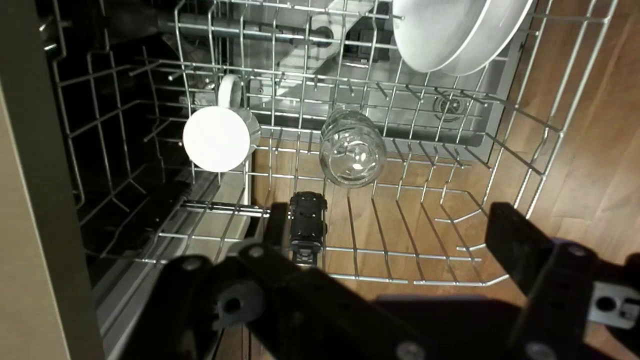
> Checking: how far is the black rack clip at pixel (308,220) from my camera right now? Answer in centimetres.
approximately 53.2 cm
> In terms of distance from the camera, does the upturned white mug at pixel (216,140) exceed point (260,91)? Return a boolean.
false
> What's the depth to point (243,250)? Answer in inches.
approximately 4.6 in
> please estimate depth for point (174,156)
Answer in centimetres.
approximately 57.9 cm
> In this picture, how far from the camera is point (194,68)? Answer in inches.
approximately 19.8 in
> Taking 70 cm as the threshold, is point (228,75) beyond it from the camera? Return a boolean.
false
